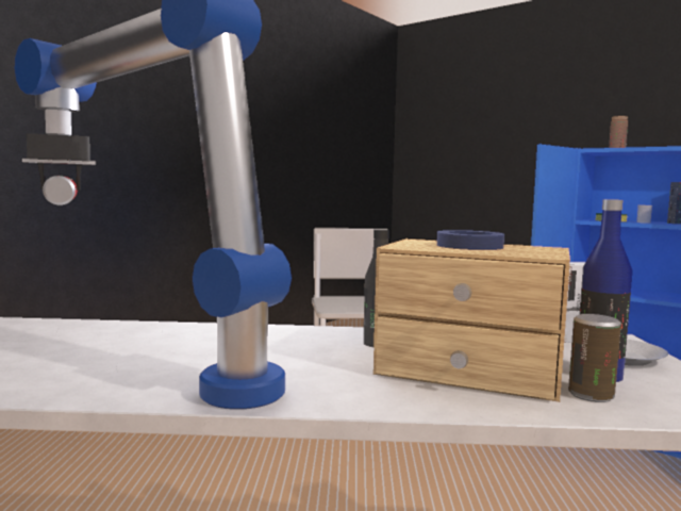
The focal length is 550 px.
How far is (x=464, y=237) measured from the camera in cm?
91.3

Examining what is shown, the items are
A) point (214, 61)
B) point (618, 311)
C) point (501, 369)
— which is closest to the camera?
point (214, 61)

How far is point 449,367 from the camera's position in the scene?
872mm

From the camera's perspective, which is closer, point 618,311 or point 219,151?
point 219,151

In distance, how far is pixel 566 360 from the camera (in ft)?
3.396

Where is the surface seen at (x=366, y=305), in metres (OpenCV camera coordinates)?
(0.052, 0.098, 1.095)

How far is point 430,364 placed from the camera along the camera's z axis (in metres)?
0.883

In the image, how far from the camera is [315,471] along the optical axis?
6.948ft

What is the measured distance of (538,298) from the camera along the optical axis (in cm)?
81.2

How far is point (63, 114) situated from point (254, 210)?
513mm

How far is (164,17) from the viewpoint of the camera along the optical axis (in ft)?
2.570

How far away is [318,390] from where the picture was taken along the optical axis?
2.810ft

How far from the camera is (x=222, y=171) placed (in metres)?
0.773

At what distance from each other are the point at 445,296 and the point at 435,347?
0.084 m

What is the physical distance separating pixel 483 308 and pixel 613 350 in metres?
0.197

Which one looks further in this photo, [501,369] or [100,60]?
[100,60]

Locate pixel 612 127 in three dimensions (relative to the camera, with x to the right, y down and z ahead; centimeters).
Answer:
(120.8, -57.0, 245.8)

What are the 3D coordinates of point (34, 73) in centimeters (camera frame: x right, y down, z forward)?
(-54.9, -32.6, 99.3)

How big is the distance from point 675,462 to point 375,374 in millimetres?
1954

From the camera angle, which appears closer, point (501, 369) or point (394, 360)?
point (501, 369)

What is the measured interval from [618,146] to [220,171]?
2.208m

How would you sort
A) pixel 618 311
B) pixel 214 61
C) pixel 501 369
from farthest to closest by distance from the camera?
pixel 618 311 > pixel 501 369 > pixel 214 61

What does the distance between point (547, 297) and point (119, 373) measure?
68.8 centimetres
